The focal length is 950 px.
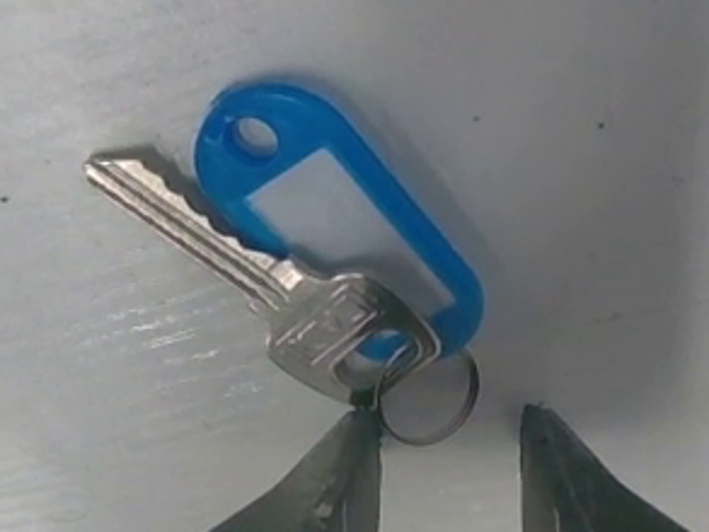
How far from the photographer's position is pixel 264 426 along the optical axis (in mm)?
151

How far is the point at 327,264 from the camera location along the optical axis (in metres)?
0.138

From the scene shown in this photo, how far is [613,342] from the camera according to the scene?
0.459ft

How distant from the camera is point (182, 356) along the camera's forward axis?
0.145m

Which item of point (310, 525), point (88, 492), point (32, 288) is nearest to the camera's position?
point (310, 525)

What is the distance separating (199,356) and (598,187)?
0.064 meters

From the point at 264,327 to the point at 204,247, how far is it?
15mm

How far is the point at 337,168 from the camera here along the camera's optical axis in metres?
0.129

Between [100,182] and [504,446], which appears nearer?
[100,182]

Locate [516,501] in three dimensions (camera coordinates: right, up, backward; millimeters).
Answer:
(28, -40, -158)

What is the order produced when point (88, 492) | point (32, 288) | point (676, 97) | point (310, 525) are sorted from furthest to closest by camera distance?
point (88, 492)
point (32, 288)
point (676, 97)
point (310, 525)

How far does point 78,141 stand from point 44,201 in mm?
11

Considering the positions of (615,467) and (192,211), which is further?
(615,467)

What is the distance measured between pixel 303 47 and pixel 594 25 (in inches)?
1.41

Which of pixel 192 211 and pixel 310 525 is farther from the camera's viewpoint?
pixel 192 211

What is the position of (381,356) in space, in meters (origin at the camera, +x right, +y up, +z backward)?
(0.004, -0.014, -0.146)

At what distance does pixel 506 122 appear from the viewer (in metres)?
0.123

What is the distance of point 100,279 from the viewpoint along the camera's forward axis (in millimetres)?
138

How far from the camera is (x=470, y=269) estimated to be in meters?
0.134

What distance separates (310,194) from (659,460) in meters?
0.073

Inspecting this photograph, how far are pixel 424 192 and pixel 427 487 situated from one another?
55 millimetres

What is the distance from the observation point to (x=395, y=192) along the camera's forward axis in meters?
0.128

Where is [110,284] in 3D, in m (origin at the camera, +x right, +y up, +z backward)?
(-0.034, -0.003, -0.139)
